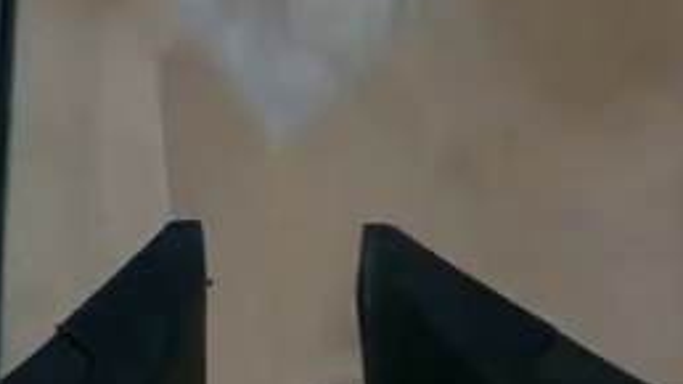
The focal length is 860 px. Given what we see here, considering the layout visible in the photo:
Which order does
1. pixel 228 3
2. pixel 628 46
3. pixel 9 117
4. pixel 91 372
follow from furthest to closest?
pixel 9 117
pixel 228 3
pixel 628 46
pixel 91 372

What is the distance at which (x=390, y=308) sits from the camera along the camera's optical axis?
3.47 inches

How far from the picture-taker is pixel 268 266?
1.206 feet

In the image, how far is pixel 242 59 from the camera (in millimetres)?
435

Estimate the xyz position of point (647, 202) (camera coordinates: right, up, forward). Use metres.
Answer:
(0.098, -0.003, 0.304)

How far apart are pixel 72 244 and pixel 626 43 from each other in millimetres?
276

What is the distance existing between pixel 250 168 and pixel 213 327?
75mm

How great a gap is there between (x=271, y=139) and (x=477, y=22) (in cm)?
10.4

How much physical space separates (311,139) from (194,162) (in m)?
0.066

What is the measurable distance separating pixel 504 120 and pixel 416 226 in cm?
5.2

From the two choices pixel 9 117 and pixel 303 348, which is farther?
pixel 9 117

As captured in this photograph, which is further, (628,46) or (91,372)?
(628,46)

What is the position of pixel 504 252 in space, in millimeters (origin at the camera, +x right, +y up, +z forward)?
(55, -21, 320)

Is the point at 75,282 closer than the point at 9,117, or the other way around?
the point at 75,282

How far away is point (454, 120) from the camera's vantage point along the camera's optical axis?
35.5cm

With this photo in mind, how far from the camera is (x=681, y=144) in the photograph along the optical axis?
0.306 metres

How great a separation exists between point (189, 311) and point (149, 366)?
15 mm

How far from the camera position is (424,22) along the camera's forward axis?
1.262 feet

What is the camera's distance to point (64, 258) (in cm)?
43.6

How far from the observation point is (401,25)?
1.282ft

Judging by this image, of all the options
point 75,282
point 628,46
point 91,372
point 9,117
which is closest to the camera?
point 91,372

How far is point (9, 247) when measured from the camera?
0.463 metres

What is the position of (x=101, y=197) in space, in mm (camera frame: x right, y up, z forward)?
(-126, -3, 442)
